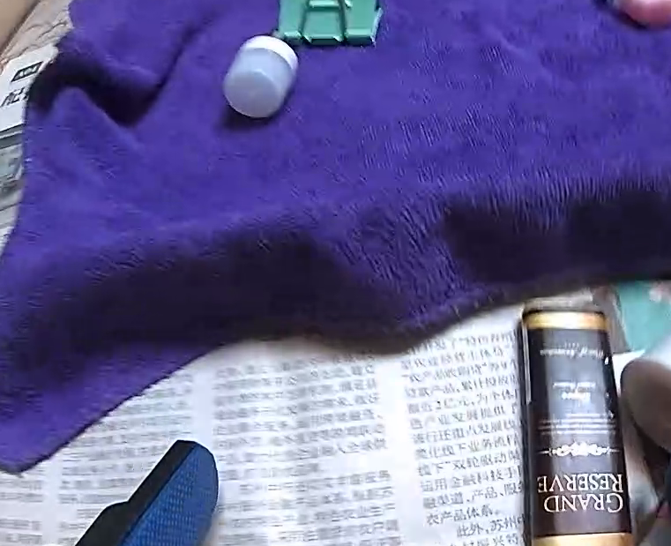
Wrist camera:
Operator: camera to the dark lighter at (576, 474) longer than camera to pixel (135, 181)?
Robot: no
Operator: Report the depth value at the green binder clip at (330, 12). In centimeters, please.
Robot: around 20.8 cm
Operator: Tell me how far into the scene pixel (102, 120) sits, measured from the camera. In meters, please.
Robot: around 0.177 m
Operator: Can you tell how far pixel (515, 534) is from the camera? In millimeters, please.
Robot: around 107 mm
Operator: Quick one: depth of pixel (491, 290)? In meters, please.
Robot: around 0.133 m
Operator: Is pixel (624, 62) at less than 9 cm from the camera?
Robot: no
